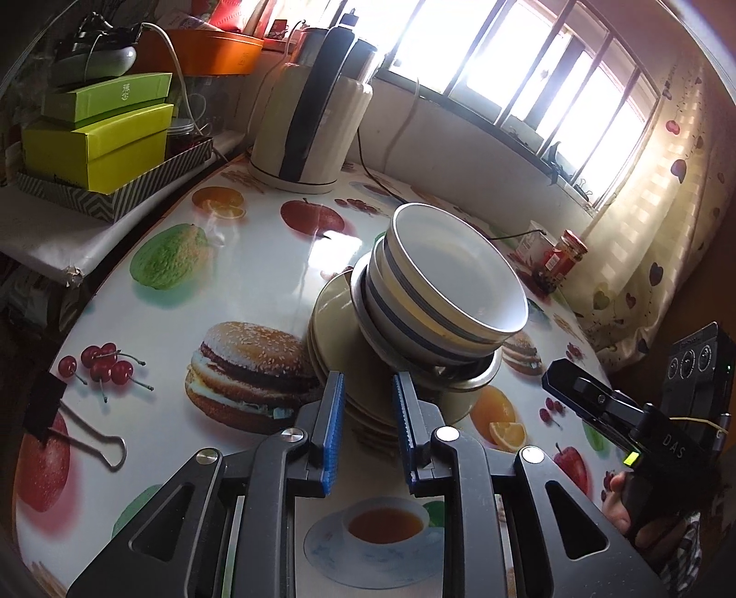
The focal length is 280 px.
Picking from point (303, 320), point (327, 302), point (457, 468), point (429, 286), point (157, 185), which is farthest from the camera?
point (157, 185)

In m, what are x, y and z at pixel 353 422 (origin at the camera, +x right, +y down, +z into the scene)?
(-0.009, 0.079, 0.186)

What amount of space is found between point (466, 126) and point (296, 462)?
66.3 cm

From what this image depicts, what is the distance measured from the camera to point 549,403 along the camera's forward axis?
28.3 centimetres

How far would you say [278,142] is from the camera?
0.315 metres

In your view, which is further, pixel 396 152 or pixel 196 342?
pixel 396 152

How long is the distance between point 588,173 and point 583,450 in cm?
74.4

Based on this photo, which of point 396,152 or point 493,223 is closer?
point 396,152

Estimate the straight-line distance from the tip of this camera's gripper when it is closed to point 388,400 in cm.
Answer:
4.9

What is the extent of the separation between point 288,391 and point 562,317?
1.785ft

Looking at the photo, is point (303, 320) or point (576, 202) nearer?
point (303, 320)

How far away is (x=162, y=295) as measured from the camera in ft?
0.604

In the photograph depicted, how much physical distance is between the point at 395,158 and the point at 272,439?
0.619 metres

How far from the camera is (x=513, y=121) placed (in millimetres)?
520

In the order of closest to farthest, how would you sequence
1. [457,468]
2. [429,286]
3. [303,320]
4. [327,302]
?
[457,468] < [429,286] < [327,302] < [303,320]

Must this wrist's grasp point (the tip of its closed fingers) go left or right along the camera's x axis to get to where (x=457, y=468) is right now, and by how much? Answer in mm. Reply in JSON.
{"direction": "right", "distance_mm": 24}

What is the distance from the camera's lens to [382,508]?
5.89 inches

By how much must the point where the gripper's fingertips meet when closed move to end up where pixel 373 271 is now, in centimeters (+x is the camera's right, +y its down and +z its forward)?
(0.5, -5.8, 4.0)

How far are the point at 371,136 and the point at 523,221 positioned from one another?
0.451m

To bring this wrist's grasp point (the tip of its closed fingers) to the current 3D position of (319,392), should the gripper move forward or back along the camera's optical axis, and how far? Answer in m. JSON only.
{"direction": "forward", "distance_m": 0.062}

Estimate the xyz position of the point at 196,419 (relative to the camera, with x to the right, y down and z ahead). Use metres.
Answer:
(-0.105, 0.068, 0.143)

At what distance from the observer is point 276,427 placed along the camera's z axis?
16.3 cm

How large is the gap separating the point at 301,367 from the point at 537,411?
0.264 meters

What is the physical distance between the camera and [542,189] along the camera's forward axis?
0.583m

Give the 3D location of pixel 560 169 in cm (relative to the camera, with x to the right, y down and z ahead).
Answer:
(53.9, -38.4, 57.3)

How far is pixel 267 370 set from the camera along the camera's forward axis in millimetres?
187

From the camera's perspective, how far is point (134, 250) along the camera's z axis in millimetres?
196
